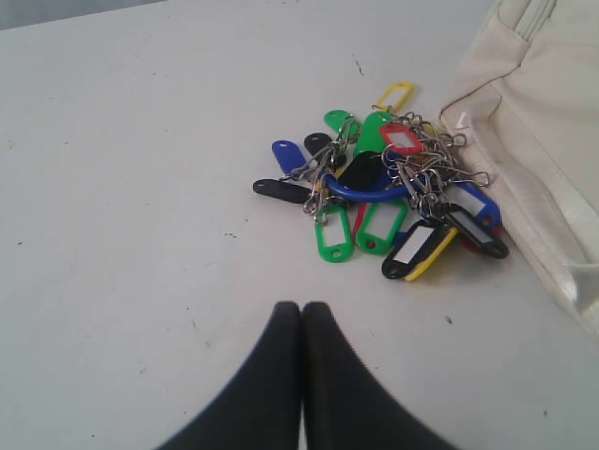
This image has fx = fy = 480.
estimated 3D distance, the spot at pixel x=135, y=275 to the key tags at x=385, y=190 (millimeters): 169
